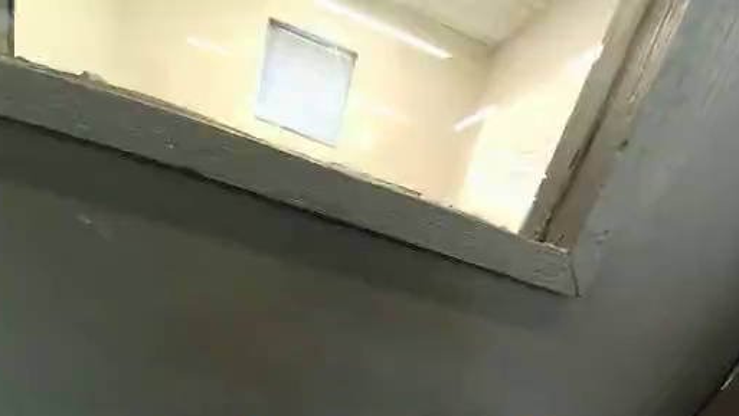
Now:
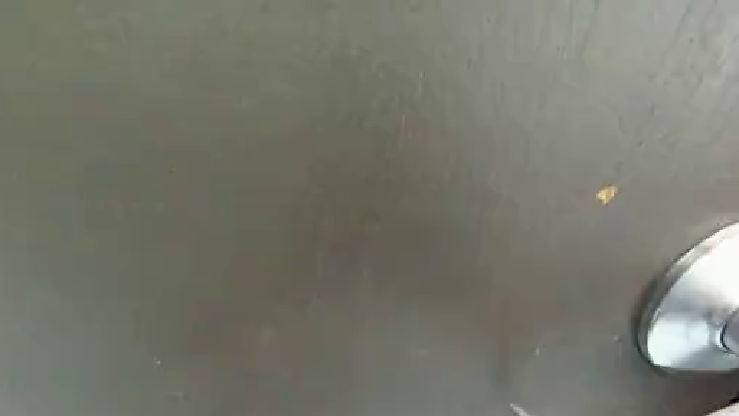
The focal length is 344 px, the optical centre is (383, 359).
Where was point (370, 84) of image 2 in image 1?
[315, 394]
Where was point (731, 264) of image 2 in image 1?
out of view
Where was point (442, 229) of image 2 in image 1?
out of view
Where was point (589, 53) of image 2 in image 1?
[442, 384]
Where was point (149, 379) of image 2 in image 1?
out of view
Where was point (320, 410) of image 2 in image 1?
out of view
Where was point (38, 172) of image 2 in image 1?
out of view
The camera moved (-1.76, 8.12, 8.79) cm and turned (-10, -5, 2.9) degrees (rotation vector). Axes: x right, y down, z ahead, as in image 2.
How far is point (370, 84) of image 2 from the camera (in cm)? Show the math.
Same point in image 1: (315, 394)
Lens distortion: small
With the camera's turn undone = (315, 394) rotated by (10, 5, -2.9) degrees = (346, 336)
Parallax in y = 336 - 84 = 252 px
Pixels from centre = 336 - 359 = -23 px
Depth = (focal length × move down - pixels from centre × move ahead) / parallax = (344 × 8.12 - (-23) × 8.79) / 252 = (2793.28 - (-202.17)) / 252 = 2995.45 / 252 = 11.9 cm
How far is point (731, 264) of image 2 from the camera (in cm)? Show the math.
Same point in image 1: out of view, so can't triangulate
Depth ≈ 15.1 cm
